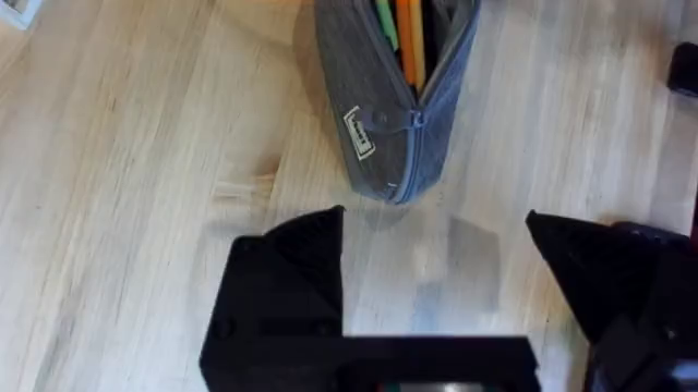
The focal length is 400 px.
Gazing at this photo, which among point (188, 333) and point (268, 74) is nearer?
point (188, 333)

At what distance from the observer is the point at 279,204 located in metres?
0.33

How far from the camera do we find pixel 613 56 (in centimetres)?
36.2

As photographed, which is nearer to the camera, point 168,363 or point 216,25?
point 168,363

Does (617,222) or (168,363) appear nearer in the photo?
(168,363)

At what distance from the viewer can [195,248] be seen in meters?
0.33

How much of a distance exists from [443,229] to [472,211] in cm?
3.0

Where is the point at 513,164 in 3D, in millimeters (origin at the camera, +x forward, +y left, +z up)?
(346, -145, 31)

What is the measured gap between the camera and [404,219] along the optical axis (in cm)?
33.6

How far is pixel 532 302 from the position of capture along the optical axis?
332 mm

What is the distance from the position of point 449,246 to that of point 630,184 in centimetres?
17.1

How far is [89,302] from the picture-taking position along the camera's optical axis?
0.32 m

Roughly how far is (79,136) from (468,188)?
333 mm

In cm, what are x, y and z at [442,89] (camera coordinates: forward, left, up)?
(26.1, -6.3, 7.3)

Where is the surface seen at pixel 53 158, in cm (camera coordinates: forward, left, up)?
(33.2, 24.4, 3.5)

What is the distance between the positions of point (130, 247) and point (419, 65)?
0.27 m

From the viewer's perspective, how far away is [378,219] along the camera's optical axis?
335 mm

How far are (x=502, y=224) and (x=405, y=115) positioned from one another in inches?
5.88

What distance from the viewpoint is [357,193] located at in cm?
33.6

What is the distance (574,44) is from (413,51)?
0.542ft

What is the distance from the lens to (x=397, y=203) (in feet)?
0.98
